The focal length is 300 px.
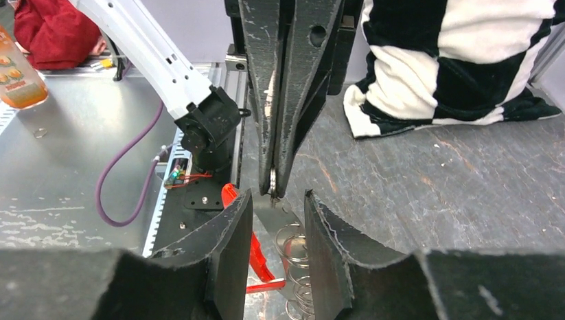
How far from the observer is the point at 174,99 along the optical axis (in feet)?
1.320

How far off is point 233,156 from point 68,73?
1.571ft

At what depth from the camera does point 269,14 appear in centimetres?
13.3

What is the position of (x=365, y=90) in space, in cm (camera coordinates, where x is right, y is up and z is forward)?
(17.5, 14.6, 62.5)

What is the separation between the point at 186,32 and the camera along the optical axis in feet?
2.229

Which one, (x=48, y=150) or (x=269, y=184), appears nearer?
(x=269, y=184)

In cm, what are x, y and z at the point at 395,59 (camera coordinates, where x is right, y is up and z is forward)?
(20.5, 18.3, 53.9)

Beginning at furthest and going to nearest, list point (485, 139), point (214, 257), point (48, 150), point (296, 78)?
point (485, 139), point (48, 150), point (296, 78), point (214, 257)

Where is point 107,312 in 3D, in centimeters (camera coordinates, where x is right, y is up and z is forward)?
(-1.9, -1.7, 3.2)

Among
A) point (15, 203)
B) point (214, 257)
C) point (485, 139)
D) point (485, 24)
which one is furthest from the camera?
point (485, 139)

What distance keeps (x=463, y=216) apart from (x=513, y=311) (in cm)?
53.7

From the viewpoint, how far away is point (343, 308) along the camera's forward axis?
0.060 metres

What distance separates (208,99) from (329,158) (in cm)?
24.8

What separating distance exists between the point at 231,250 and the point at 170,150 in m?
0.510

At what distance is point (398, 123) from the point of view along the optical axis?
59.4 centimetres

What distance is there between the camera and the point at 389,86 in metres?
0.564

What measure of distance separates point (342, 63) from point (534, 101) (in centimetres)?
69.2

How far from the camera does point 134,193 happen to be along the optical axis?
49.4 centimetres

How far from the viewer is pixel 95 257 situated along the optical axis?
34mm

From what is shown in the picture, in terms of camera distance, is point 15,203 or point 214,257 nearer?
point 214,257

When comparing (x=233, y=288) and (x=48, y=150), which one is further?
(x=48, y=150)

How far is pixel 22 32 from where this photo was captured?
69.8 centimetres

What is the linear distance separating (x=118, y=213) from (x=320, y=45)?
17.99 inches
